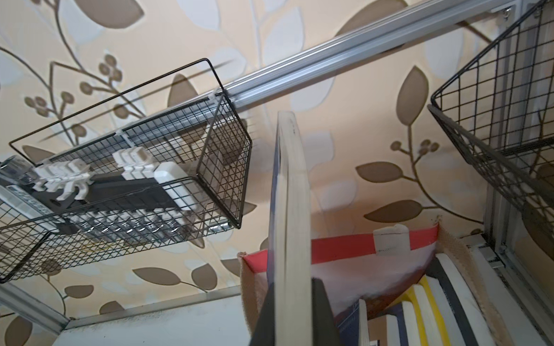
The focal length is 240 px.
viewer distance to the spot at (506,105):
31.3 centimetres
measured distance the spot at (506,105) to the spot at (105,237):
57.9 centimetres
the spot at (105,8) distance from lens:
30.7 centimetres
shallower of the spot at (123,108) and the spot at (105,237):
the spot at (105,237)
straight-line distance the spot at (245,27) to the spot at (317,184):
26.2 centimetres
dist the spot at (123,108) to the spot at (105,8):
12.9 centimetres
which nearer the spot at (245,27) vs the spot at (317,184):
the spot at (245,27)
